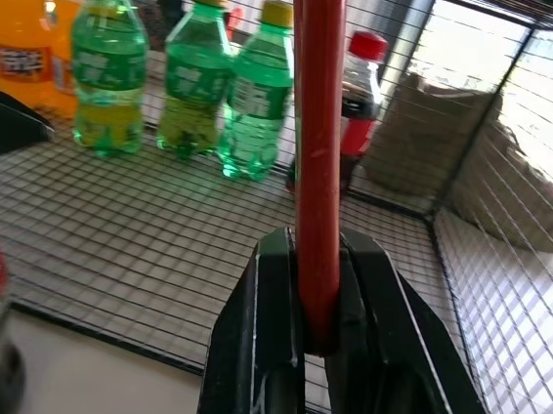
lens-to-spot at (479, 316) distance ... 0.296 m
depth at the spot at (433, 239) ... 0.385 m
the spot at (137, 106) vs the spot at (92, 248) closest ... the spot at (92, 248)
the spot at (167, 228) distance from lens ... 0.290 m
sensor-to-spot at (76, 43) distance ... 0.301 m
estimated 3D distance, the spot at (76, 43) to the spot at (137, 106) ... 0.066 m
